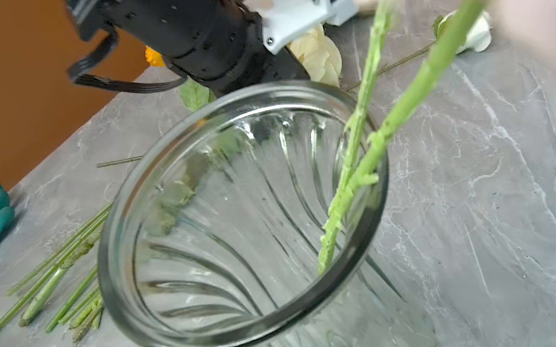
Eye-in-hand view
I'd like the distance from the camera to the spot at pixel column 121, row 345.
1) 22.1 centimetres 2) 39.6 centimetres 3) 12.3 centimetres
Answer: 2) 39.6 centimetres
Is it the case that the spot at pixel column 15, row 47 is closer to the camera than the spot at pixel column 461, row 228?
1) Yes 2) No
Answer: 2) No
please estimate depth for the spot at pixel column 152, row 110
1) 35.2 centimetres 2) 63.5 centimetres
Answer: 2) 63.5 centimetres
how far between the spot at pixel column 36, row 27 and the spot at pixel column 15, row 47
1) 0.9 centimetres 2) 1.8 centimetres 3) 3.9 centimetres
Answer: 3) 3.9 centimetres
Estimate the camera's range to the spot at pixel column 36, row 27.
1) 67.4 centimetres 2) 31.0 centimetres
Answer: 1) 67.4 centimetres
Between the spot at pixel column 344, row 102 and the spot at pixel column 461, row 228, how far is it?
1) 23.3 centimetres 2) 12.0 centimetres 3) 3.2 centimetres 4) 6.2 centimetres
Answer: 1) 23.3 centimetres
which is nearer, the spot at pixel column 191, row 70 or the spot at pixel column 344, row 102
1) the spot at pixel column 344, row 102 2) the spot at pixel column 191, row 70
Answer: 1) the spot at pixel column 344, row 102
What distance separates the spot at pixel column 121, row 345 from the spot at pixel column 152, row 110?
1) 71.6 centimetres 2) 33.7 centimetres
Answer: 2) 33.7 centimetres
